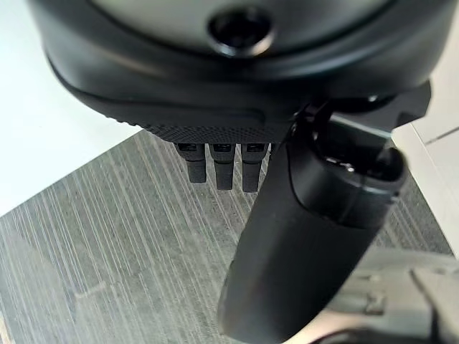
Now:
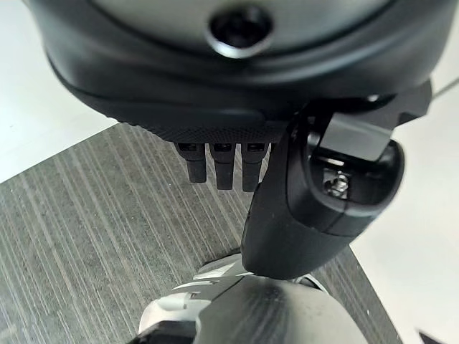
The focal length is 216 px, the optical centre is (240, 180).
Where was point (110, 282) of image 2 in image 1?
[182, 252]
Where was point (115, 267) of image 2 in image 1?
[186, 239]
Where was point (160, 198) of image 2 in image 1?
hidden
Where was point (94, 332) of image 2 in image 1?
[168, 295]
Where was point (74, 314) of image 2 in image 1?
[152, 277]
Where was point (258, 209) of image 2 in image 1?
on the gripper
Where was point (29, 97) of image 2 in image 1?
hidden
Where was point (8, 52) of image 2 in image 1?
hidden
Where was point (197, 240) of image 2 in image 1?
hidden
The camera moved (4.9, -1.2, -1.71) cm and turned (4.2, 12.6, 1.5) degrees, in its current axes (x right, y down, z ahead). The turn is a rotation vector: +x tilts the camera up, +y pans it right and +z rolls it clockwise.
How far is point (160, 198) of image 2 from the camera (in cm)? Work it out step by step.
Match in image 1: hidden, so can't triangulate
Depth by eye ~ 59.5 cm
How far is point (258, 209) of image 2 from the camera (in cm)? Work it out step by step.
Match in image 1: it moves with the camera, so can't triangulate
Depth by eye ~ 7.8 cm
